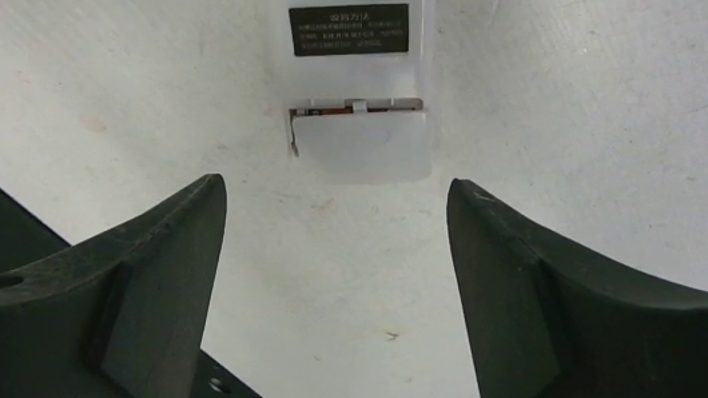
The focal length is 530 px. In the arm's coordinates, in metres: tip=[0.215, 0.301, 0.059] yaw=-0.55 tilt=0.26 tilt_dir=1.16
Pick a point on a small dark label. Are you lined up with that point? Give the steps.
Small dark label: pixel (364, 30)
Spot straight below the gripper: (340, 107)
Gap right in the picture ≈ 0.007 m
Gap up in the picture ≈ 0.029 m
Picture right, in the arm's axes = (cos(yaw), sin(yaw)) = (cos(-0.55), sin(-0.55)) = (0.853, -0.523)
Picture up, in the arm's axes = (-sin(yaw), cos(yaw)) = (0.523, 0.853)
Move = gap right * picture right + gap up * picture up = 0.007 * (0.853, -0.523) + 0.029 * (0.523, 0.853) = (0.021, 0.021) m
Goal = tip + move = (0.215, 0.301) + (0.021, 0.021) = (0.236, 0.322) m
Length of the move = sqrt(0.021^2 + 0.021^2) = 0.030 m
Lined up (within 0.02 m)? 0.030 >= 0.02, so no
